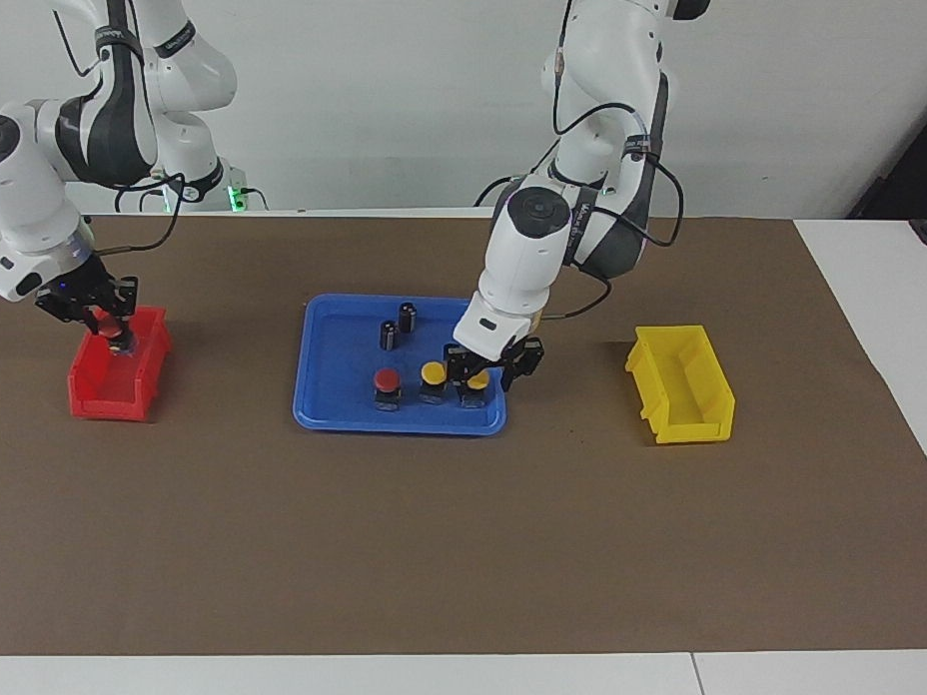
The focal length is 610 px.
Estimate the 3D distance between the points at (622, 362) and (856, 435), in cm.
37.3
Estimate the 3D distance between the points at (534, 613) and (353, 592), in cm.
24.3
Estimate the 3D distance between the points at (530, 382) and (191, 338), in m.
0.586
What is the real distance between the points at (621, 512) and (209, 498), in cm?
60.5
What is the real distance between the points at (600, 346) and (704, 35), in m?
1.086
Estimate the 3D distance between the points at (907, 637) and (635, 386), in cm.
46.5
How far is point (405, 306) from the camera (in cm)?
105.9
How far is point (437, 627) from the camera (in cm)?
80.1
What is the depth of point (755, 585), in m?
0.840
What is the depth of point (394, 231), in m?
1.224
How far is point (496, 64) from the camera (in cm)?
165.6
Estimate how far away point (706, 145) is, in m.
1.901
